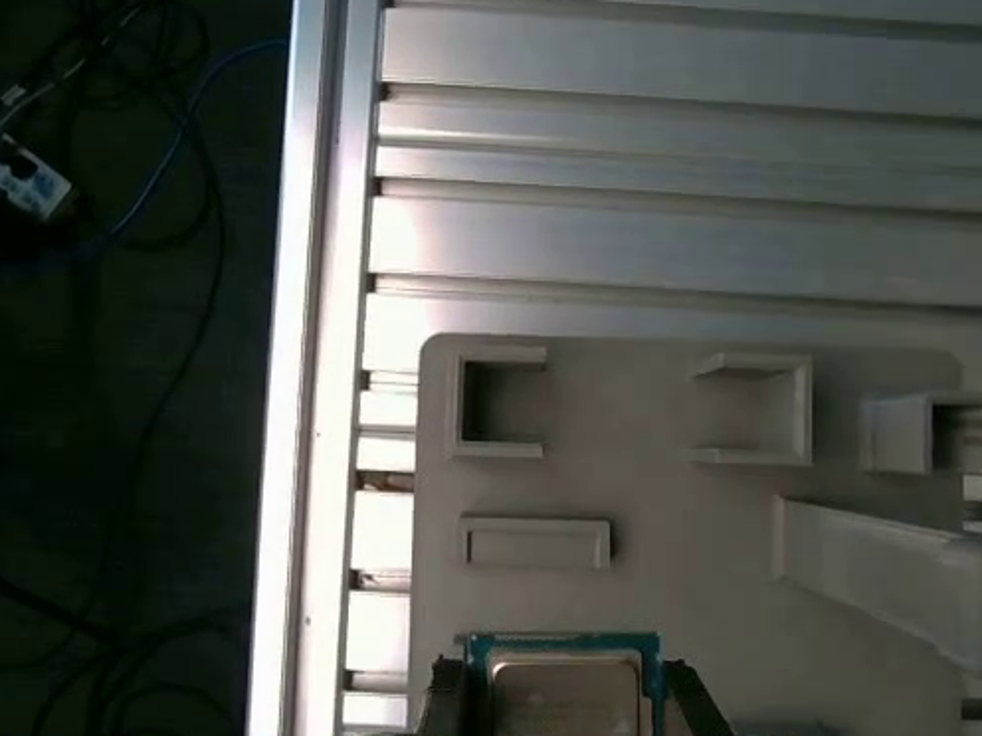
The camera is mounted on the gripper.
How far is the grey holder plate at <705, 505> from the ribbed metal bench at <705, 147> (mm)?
Roughly 147 mm.
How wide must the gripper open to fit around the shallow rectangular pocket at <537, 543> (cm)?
The shallow rectangular pocket at <537, 543>: about 1.9 cm.
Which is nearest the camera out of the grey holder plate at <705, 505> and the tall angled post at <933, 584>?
The tall angled post is closer to the camera.
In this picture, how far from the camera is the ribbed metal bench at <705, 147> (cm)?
The depth is 32.4 cm.
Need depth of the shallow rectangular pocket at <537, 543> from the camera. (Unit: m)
It's about 0.298 m away.
